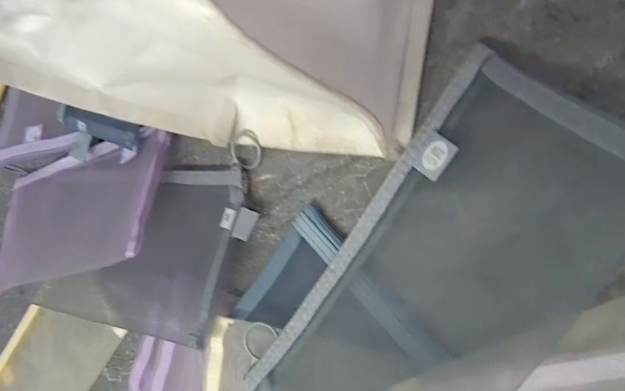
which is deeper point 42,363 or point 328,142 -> point 42,363
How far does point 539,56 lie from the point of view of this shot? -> roughly 0.27 meters
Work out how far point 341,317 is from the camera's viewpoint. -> roughly 0.30 meters
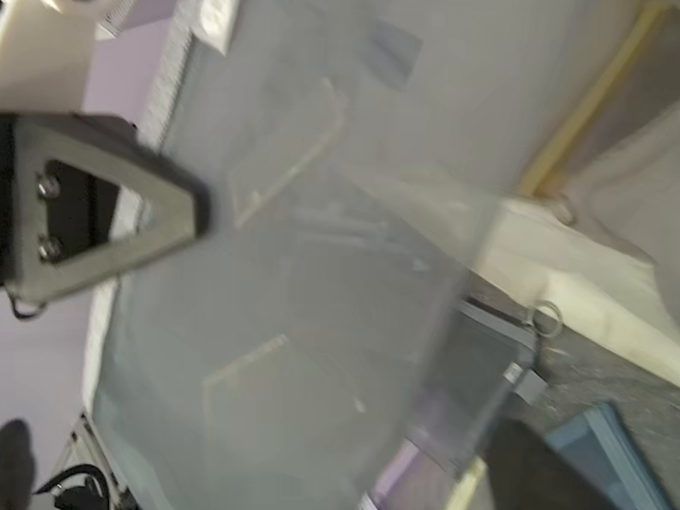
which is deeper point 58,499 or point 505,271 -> point 58,499
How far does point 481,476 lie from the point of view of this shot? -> roughly 0.43 meters
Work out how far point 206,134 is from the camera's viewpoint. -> roughly 0.15 meters
